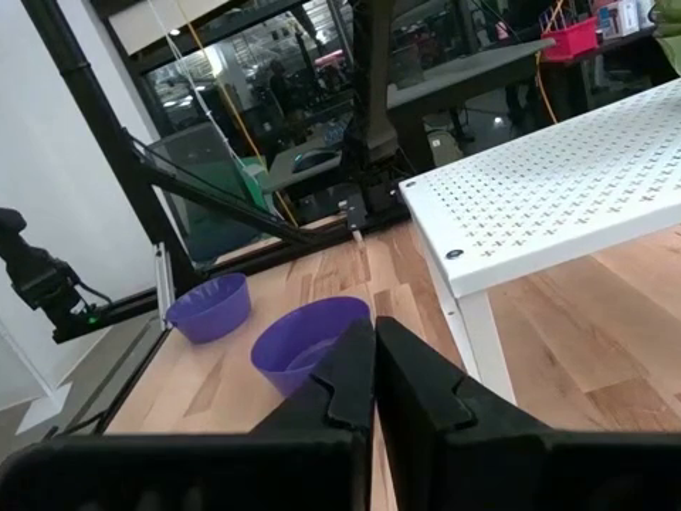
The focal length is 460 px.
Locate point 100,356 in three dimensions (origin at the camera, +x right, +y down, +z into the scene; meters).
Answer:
(-1.694, 0.715, 3.196)

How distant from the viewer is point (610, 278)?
1.363ft

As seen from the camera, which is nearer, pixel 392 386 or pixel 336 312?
pixel 392 386

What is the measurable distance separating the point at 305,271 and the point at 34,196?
9.146ft

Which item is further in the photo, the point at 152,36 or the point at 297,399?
the point at 152,36

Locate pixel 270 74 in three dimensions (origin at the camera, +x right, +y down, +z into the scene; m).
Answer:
(-0.504, -1.297, 3.300)

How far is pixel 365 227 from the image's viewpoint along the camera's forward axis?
30.07 inches

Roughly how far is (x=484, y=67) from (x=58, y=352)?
116.81 inches

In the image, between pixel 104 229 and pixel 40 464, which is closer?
pixel 40 464

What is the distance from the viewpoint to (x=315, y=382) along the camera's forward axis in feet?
0.235

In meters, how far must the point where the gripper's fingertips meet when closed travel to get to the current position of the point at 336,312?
0.366

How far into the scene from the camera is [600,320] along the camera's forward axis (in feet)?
1.220

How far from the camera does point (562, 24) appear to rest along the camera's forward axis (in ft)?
8.263

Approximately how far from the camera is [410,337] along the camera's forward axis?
0.092 m

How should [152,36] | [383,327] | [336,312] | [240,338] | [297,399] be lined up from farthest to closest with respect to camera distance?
[152,36]
[240,338]
[336,312]
[383,327]
[297,399]

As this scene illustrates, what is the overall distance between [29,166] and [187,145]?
3.151 feet

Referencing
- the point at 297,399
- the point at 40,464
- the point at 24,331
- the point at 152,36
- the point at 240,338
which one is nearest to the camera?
the point at 40,464

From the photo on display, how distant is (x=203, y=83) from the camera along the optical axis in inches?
132.25

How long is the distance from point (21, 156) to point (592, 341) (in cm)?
327.1

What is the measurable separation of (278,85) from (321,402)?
138.14 inches

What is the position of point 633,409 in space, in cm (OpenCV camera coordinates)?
(18.1, 9.5, 28.7)

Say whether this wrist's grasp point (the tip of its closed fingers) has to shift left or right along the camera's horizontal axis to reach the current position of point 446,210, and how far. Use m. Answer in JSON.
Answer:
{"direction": "right", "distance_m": 0.064}

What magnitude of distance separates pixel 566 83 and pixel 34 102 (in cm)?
315.6

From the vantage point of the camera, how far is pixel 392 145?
2.342 feet

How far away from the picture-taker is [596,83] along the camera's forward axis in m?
2.488

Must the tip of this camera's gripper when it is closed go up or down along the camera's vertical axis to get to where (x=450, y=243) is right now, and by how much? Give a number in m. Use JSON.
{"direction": "up", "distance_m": 0.026}

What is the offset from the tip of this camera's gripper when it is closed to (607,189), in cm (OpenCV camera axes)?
(14.1, -5.5, 15.0)
